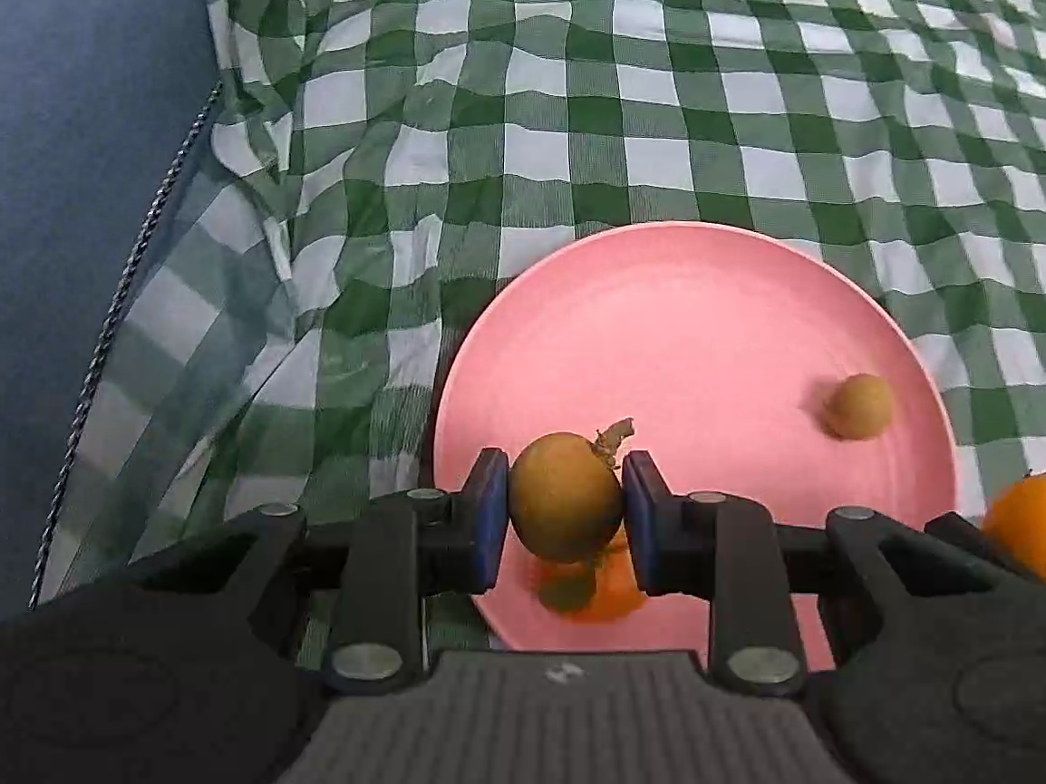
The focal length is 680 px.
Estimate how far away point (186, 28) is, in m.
0.248
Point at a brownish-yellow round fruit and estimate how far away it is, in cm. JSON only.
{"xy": [564, 493], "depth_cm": 13.1}
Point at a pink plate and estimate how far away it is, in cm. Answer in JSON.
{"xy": [704, 333], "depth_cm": 27.4}
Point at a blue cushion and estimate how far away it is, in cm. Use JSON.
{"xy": [40, 68], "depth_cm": 17.4}
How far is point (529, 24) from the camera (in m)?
0.368
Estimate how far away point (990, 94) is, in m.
0.389
